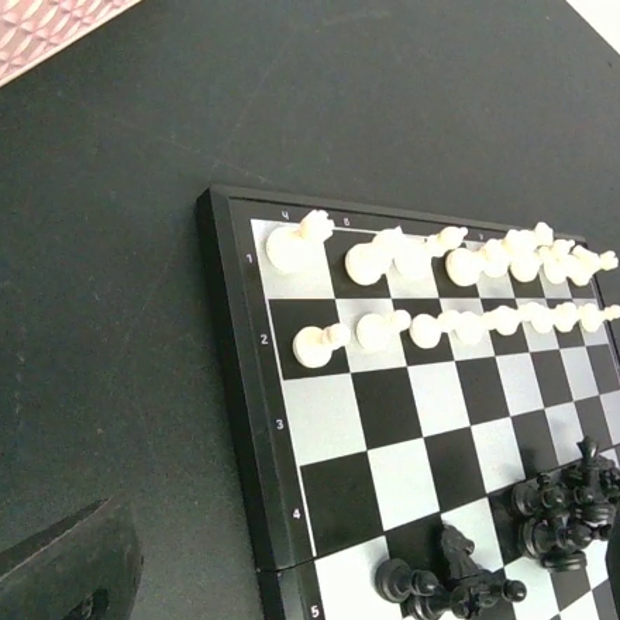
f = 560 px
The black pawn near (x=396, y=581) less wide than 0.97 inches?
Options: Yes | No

Yes

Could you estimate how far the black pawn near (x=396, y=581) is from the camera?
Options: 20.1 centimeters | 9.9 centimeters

20.1 centimeters

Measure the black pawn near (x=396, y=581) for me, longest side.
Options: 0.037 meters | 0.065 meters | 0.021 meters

0.021 meters

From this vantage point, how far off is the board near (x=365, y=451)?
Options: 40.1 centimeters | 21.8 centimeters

21.8 centimeters

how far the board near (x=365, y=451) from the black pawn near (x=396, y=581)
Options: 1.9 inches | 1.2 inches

1.9 inches

